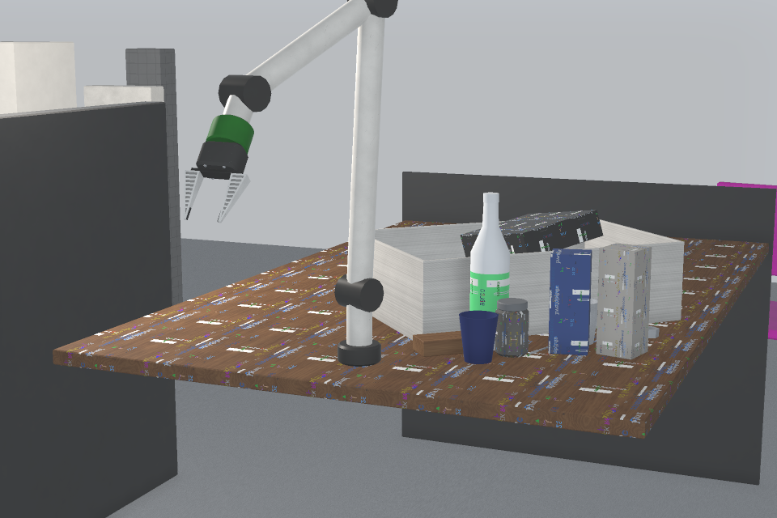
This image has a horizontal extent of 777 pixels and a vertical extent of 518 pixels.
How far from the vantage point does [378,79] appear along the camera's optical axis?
86.50 inches

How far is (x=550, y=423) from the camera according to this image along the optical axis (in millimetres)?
1996

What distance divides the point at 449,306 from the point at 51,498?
1400 mm

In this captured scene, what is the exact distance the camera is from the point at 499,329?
2.310m

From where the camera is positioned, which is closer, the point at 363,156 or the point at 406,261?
the point at 363,156

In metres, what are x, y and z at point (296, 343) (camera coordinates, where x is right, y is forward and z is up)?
(-0.182, 2.419, -0.167)

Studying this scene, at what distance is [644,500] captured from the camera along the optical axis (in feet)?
11.754

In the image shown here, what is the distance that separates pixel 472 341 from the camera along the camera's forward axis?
2257mm

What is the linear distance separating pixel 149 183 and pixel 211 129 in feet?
5.066

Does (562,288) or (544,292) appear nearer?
(562,288)

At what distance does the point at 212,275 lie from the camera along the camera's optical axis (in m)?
6.910

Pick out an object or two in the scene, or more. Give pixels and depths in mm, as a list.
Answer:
- cup (478,335): 2250 mm

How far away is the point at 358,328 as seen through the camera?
2.253 m

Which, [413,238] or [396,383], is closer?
[396,383]

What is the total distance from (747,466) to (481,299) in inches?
67.80

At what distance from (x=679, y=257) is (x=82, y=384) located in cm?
164.7

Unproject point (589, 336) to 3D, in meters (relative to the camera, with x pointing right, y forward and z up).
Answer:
(0.395, 2.401, -0.152)

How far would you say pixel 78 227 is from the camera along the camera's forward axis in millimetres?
3244
